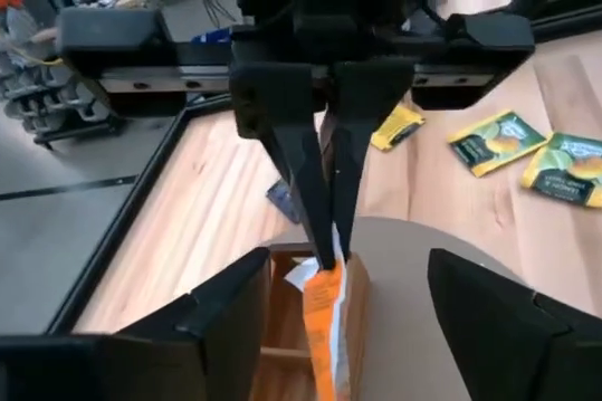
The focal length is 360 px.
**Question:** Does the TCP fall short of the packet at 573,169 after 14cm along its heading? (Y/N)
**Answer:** Y

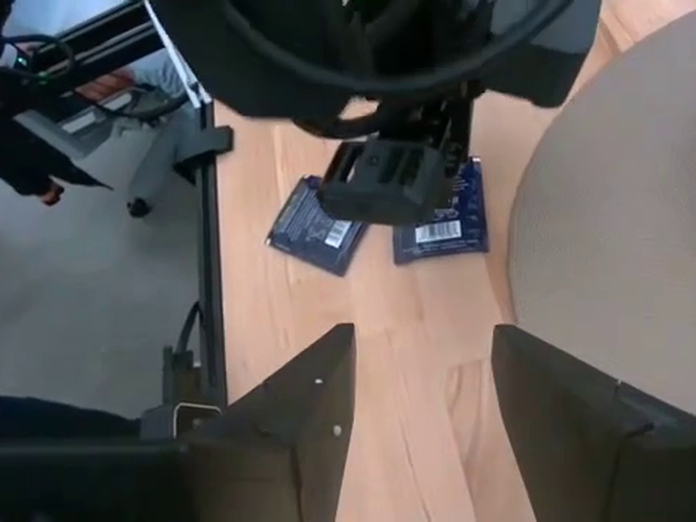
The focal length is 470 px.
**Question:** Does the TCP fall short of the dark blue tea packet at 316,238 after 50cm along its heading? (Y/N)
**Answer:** N

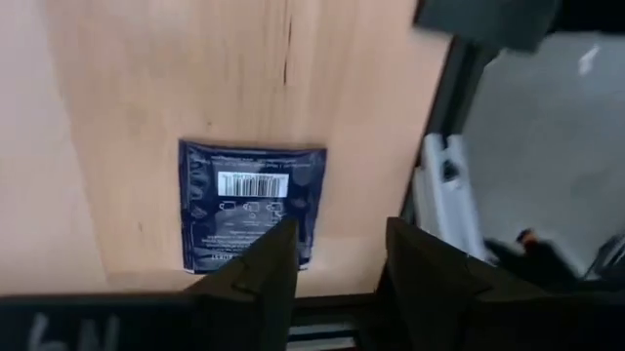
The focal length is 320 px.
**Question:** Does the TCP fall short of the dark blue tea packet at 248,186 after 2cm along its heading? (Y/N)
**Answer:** Y

